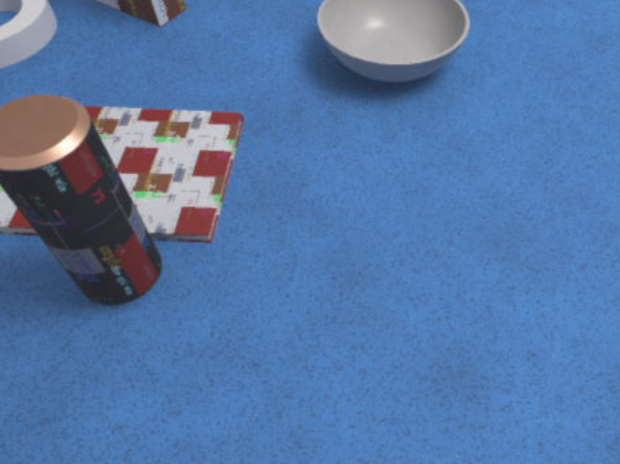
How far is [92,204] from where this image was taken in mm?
322

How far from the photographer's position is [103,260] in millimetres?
353

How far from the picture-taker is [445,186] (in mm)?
435

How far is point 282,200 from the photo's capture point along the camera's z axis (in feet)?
1.439

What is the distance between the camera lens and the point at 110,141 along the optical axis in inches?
18.76

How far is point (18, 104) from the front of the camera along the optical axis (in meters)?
0.313

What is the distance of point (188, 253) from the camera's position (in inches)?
16.35

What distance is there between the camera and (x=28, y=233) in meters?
0.436

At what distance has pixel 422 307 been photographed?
0.373 metres
